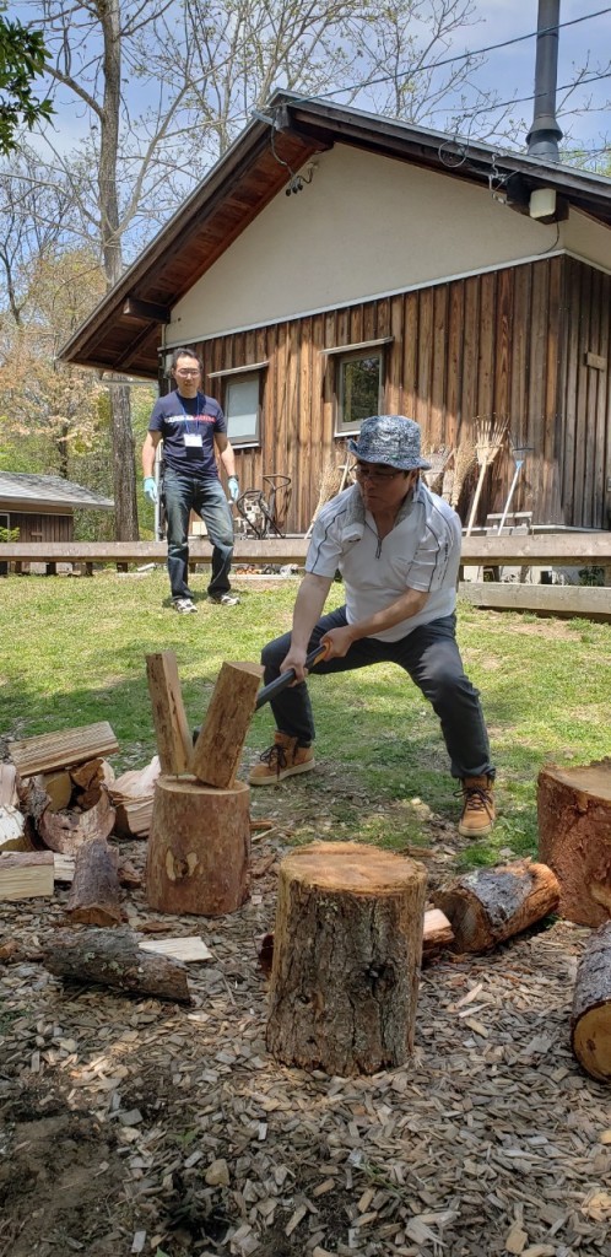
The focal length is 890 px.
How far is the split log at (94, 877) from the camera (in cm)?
278.9
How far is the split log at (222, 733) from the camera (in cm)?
282.8
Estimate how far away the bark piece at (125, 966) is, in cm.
226.4
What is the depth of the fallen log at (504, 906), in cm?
259.0
